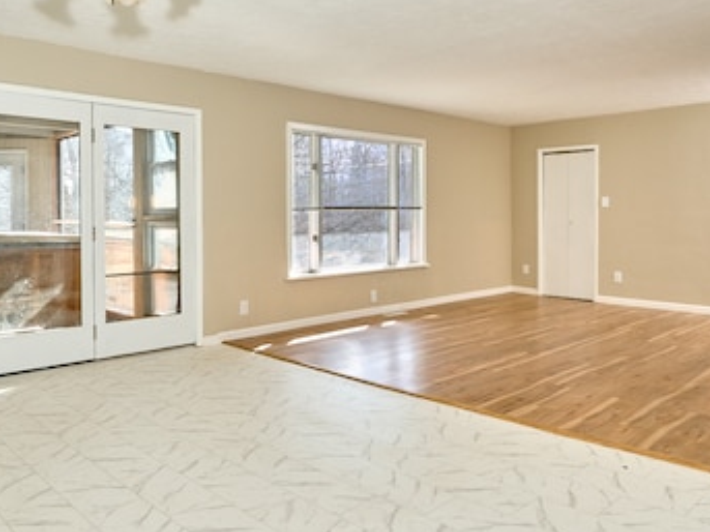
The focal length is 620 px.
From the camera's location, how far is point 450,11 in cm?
373

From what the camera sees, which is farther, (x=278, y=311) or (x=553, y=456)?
(x=278, y=311)

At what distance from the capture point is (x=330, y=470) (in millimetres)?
2903

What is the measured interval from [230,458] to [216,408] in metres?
0.76

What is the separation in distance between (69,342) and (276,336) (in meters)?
1.85

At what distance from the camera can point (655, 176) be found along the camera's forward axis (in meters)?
7.40

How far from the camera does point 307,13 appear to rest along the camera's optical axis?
3.71m

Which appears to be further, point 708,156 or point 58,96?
point 708,156

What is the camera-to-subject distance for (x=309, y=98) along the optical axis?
20.1 feet

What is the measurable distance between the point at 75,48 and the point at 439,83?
10.5ft

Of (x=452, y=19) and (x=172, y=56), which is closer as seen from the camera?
(x=452, y=19)

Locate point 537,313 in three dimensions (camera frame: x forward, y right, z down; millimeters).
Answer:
(7136, 2070, 525)

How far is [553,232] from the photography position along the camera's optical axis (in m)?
8.48

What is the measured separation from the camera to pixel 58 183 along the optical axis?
14.7 ft

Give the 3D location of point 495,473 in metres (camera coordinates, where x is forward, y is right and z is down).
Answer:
(2.88, 0.63, 0.93)

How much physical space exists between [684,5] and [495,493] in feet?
9.97

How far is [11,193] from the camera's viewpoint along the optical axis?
426cm

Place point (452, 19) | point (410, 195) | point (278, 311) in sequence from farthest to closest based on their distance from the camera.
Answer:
1. point (410, 195)
2. point (278, 311)
3. point (452, 19)

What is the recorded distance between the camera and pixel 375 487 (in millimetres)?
2738

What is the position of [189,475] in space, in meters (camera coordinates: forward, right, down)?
(2.83, -0.75, 0.94)

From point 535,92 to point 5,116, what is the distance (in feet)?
15.8

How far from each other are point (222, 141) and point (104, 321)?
1844mm

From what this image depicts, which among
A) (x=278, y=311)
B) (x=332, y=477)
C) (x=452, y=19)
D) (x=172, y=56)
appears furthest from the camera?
(x=278, y=311)
